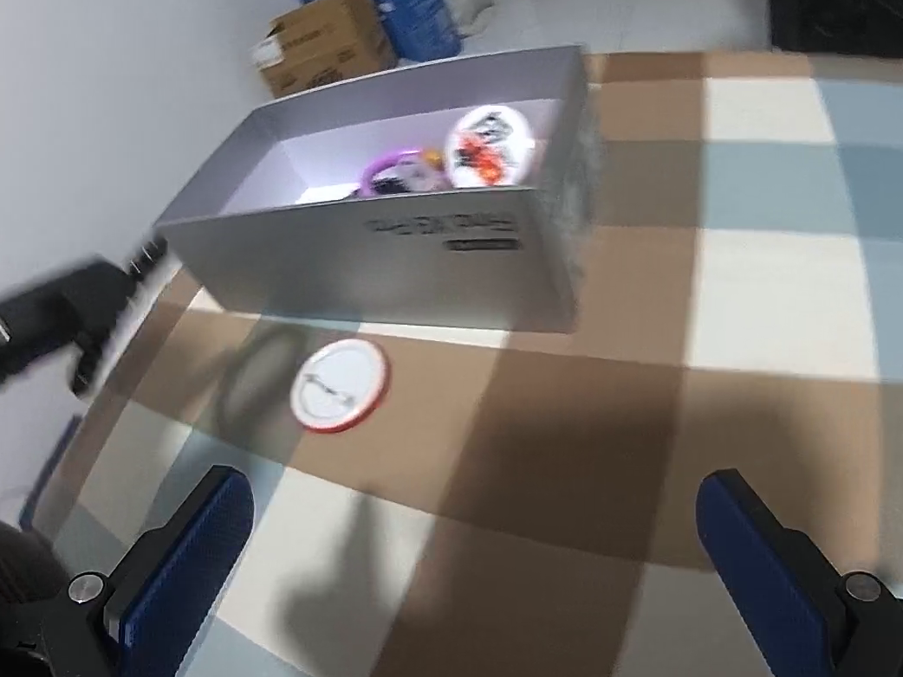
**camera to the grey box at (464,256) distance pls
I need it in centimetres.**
That's 16.3 cm.

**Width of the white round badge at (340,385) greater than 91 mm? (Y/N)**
N

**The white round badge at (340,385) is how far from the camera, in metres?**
Somewhere near 0.193 m.

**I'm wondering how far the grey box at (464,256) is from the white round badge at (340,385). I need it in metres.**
The distance is about 0.071 m.

